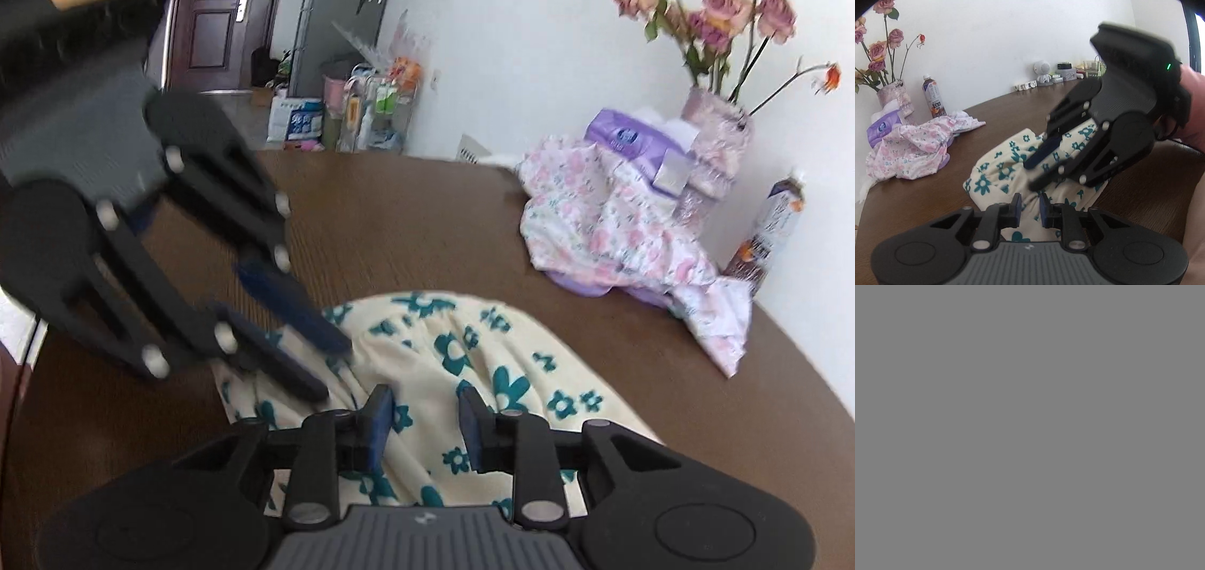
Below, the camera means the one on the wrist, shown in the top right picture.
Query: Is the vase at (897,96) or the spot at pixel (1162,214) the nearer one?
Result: spot at pixel (1162,214)
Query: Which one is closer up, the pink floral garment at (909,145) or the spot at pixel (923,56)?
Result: pink floral garment at (909,145)
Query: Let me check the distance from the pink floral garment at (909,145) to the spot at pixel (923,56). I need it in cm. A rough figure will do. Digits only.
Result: 43
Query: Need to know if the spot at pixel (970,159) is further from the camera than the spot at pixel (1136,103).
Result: Yes
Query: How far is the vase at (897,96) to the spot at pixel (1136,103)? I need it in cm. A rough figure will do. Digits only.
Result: 67
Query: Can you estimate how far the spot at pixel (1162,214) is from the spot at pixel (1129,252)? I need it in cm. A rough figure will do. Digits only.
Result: 16
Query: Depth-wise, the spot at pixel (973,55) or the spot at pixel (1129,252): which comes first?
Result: spot at pixel (1129,252)
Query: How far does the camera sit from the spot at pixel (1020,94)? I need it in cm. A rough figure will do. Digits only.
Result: 68
